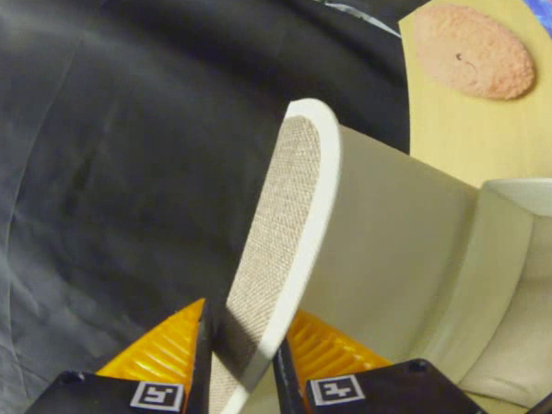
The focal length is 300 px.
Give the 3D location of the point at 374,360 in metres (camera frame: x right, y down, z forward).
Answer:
(0.036, 0.062, 0.090)

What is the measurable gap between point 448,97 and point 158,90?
18.98 inches

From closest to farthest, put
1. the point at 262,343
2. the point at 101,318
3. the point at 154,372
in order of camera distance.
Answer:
the point at 154,372 → the point at 262,343 → the point at 101,318

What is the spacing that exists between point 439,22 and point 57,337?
84.4 centimetres

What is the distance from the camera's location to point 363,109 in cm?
56.2

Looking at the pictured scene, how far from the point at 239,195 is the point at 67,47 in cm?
46.4

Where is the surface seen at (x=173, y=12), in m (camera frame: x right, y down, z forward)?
(-0.186, -0.428, 0.442)

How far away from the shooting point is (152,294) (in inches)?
18.45

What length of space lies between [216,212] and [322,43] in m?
0.44

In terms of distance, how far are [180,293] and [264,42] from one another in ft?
1.80

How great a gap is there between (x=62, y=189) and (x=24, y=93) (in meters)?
0.23

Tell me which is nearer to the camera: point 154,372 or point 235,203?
point 154,372

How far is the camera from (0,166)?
14.77 inches

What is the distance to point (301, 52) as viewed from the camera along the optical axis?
1.703ft

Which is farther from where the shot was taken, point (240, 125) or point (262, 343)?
point (240, 125)

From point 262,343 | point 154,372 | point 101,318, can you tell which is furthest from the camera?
point 101,318

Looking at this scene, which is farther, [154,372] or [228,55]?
[228,55]

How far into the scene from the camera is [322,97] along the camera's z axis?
0.54 metres

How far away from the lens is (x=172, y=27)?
446 mm

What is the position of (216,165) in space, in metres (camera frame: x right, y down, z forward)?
(-0.099, -0.078, 0.489)

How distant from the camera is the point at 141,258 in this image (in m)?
0.46

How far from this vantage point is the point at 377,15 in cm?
55.6

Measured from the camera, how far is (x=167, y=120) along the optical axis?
1.510ft
